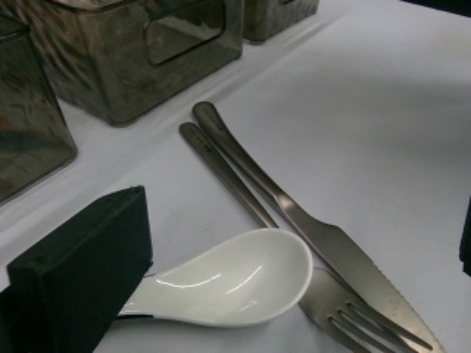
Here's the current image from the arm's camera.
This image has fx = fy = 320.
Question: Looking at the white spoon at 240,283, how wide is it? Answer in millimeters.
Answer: Maybe 35 mm.

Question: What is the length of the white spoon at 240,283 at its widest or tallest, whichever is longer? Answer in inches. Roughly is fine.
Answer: Somewhere around 3 in.

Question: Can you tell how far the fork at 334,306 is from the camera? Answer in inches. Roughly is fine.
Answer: Roughly 6 in.

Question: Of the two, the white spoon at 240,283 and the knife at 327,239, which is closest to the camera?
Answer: The white spoon, it seems.

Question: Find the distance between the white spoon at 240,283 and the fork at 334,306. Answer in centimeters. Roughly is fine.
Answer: Somewhere around 4 cm.

